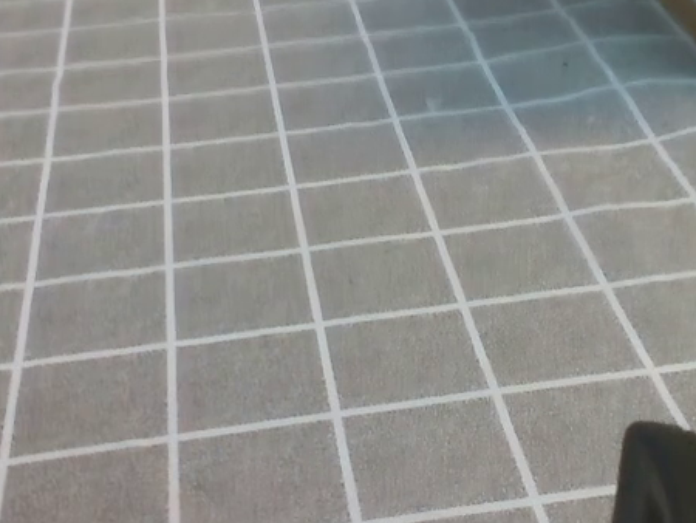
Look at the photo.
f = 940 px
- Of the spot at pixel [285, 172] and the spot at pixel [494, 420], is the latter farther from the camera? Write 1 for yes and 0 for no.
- 0
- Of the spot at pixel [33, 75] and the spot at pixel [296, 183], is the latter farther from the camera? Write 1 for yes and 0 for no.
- 0
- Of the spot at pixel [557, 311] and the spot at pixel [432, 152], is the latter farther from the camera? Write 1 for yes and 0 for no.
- 1
